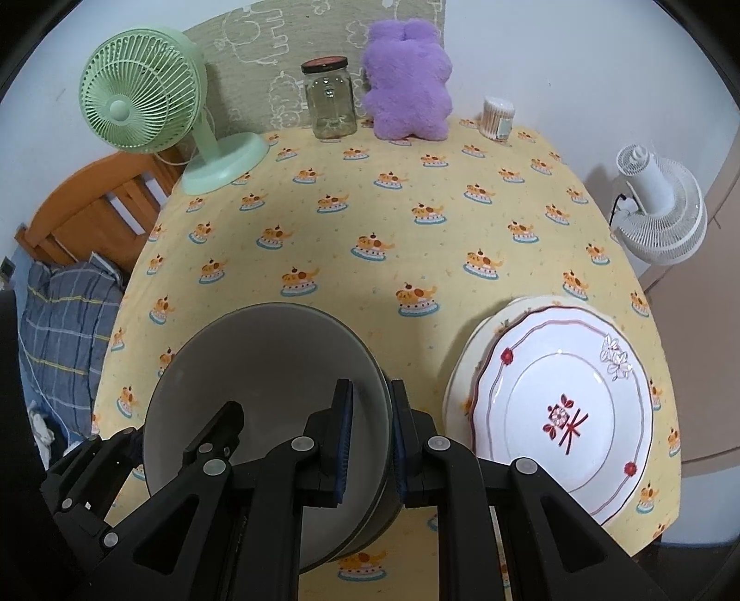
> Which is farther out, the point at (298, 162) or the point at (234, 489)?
point at (298, 162)
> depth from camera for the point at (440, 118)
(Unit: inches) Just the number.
13.5
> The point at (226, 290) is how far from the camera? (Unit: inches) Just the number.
10.9
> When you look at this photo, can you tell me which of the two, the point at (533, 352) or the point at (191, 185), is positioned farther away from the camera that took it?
point at (191, 185)
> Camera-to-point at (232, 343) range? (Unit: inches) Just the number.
5.4
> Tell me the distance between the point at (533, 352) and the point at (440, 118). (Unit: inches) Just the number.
14.3
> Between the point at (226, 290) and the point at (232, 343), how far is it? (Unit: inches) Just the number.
6.5
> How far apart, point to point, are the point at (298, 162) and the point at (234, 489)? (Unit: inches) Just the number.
16.6
